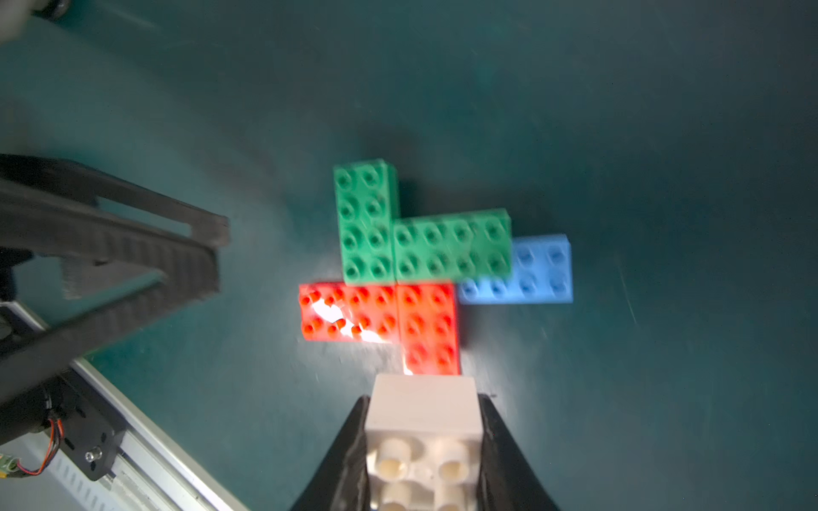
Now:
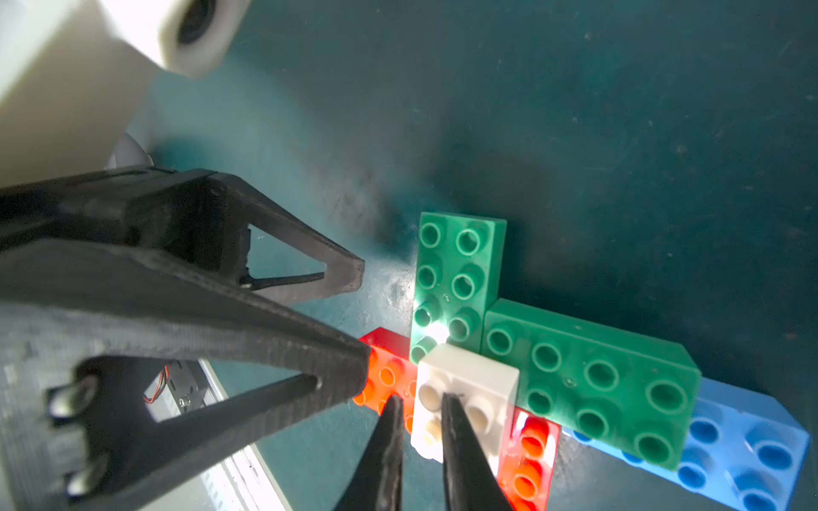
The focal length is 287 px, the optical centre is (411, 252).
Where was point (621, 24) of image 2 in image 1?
[495, 48]
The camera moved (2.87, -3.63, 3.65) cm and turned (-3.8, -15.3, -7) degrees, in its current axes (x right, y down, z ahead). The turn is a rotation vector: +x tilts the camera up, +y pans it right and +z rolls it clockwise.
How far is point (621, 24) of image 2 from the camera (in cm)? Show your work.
In image 1: (495, 48)
Lens distortion: small, but non-square pixels can throw off triangulation
Estimated depth ≈ 11.5 cm
